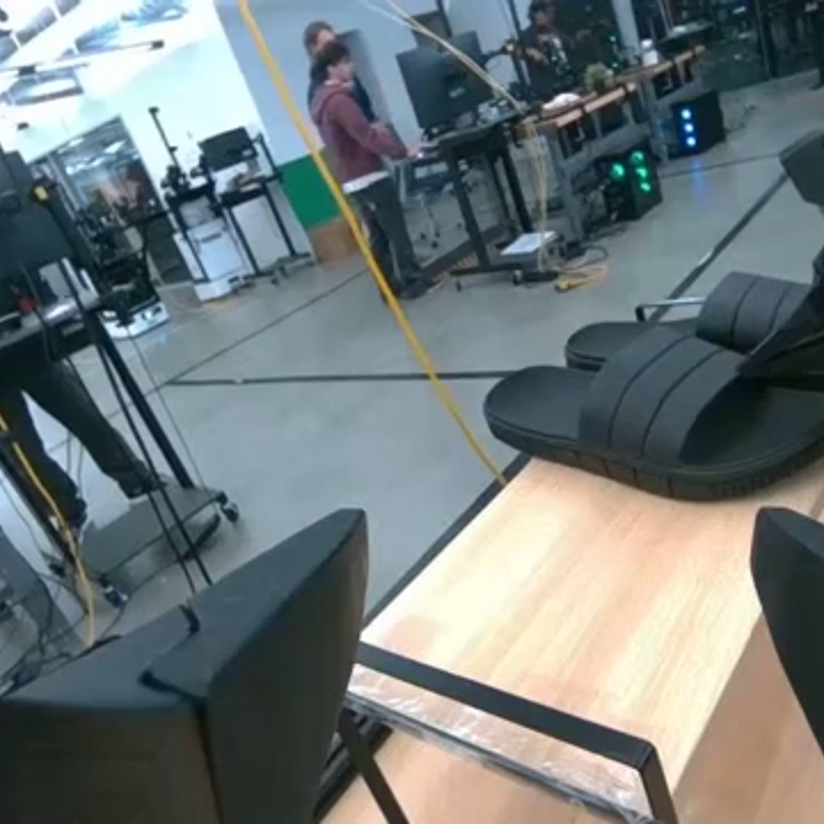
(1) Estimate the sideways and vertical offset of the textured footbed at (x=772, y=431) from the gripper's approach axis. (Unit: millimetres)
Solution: 139 mm to the right and 90 mm down
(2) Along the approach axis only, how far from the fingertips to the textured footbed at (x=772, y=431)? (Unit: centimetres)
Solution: roughly 28.5 cm
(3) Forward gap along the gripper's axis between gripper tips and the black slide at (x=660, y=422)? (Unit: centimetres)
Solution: roughly 29.9 cm
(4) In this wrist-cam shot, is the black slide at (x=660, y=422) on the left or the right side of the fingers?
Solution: right
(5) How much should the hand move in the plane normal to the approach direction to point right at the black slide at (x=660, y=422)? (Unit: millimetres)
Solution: 80 mm to the right and 90 mm down
